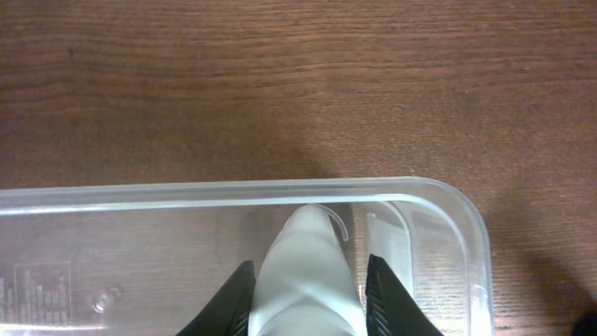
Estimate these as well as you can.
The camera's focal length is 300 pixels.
<question>depth of the surface at (517, 15)
(a) 3.3 inches
(b) 1.5 inches
(c) 15.9 inches
(d) 7.3 inches</question>
<answer>d</answer>
<question>depth of the surface at (111, 51)
(a) 6.8 inches
(b) 4.1 inches
(c) 19.1 inches
(d) 11.4 inches</question>
<answer>a</answer>
<question>depth of the surface at (146, 91)
(a) 10.5 inches
(b) 6.9 inches</question>
<answer>b</answer>
<question>depth of the surface at (29, 73)
(a) 6.7 inches
(b) 3.8 inches</question>
<answer>a</answer>
<question>depth of the surface at (476, 259)
(a) 7.1 inches
(b) 10.6 inches</question>
<answer>a</answer>
<question>depth of the surface at (534, 194)
(a) 7.2 inches
(b) 3.6 inches</question>
<answer>a</answer>
